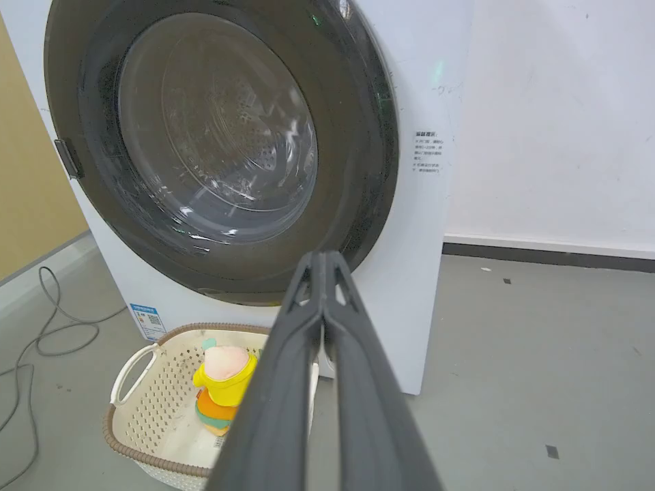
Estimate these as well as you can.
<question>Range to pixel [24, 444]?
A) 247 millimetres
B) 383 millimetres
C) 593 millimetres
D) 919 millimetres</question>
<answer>C</answer>
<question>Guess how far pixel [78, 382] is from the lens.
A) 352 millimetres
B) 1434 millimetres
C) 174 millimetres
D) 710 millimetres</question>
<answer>D</answer>
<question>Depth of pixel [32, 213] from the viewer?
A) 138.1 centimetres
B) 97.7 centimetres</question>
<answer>B</answer>
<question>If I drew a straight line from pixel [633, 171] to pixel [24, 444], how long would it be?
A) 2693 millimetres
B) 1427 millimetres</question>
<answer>B</answer>
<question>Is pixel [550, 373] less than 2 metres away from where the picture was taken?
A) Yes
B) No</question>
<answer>A</answer>
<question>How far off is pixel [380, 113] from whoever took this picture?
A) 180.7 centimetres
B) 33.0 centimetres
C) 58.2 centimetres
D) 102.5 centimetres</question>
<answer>B</answer>
